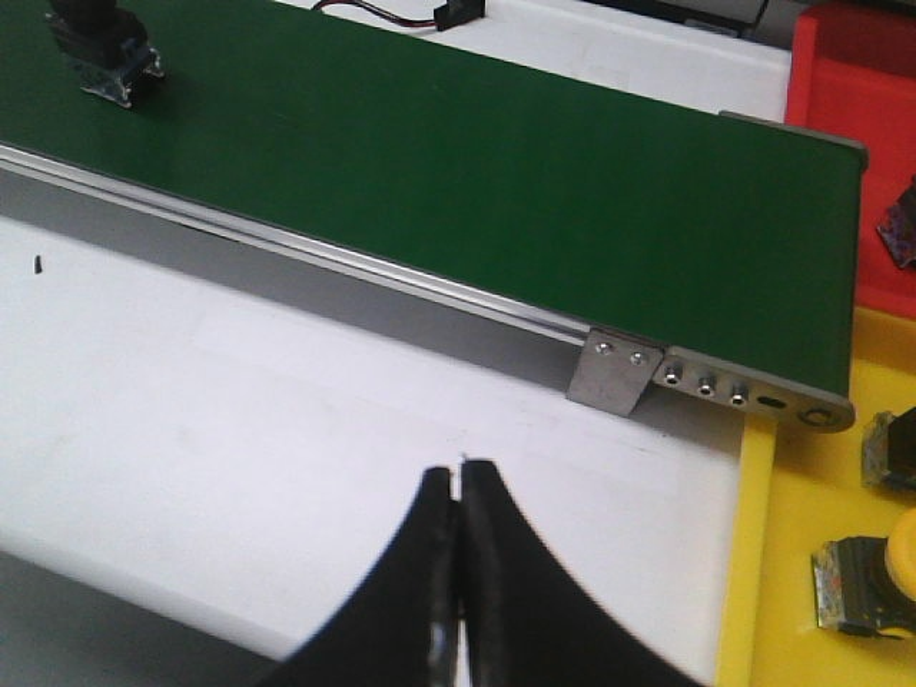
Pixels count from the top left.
if the hand moves 38 centimeters straight ahead, does it still fall short of the yellow tray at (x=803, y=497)
Yes or no?
No
how far till the fingertips are even with the yellow button
I need it in cm.
11.7
Sideways move to line up with the yellow tray, please. I need it in cm. Positive means left.
-16.4
